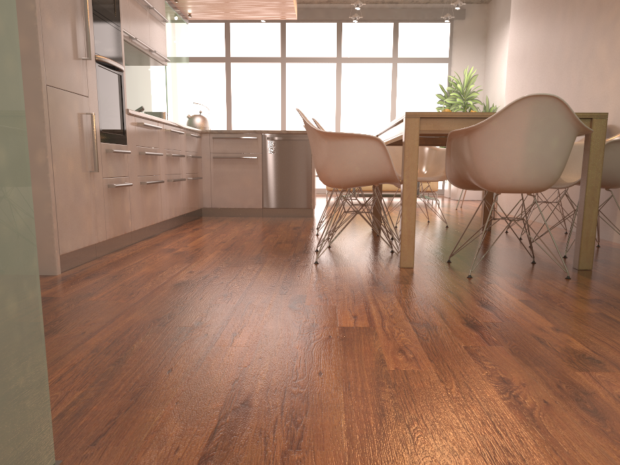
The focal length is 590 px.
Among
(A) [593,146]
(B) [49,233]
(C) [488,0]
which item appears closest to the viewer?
(B) [49,233]

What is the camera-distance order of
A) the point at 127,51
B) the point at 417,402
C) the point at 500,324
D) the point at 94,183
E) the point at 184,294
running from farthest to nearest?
the point at 127,51 → the point at 94,183 → the point at 184,294 → the point at 500,324 → the point at 417,402

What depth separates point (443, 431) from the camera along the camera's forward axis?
1.19 metres

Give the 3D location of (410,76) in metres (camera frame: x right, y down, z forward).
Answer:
(1.85, -2.84, 11.16)

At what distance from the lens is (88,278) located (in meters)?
2.82

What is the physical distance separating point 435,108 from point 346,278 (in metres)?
8.68

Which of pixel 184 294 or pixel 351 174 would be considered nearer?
pixel 184 294

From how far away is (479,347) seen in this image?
1.77 m

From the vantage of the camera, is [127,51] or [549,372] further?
[127,51]

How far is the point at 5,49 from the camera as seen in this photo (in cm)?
88

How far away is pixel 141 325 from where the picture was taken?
199 cm

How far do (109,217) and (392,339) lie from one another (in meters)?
2.35

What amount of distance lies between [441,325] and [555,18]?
478 centimetres

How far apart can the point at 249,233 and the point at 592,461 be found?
3.86 m

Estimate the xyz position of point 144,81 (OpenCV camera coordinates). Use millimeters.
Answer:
(-1824, -1656, 6707)

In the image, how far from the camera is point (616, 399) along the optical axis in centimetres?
137

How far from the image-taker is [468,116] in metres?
3.10

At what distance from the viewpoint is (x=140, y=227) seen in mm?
4227

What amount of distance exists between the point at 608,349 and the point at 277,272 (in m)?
1.67

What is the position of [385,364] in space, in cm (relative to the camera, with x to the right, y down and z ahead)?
(21, 36, 161)

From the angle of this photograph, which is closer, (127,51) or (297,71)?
(127,51)

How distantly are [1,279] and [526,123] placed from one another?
8.11 feet

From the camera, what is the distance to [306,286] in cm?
267
